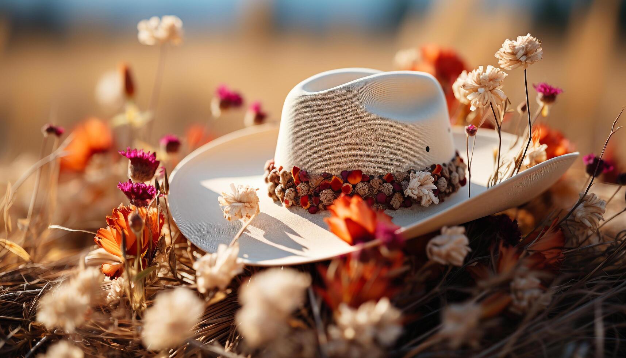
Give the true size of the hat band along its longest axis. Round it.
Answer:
around 7 inches
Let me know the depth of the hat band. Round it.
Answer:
around 17 inches
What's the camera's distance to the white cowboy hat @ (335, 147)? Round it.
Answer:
around 17 inches
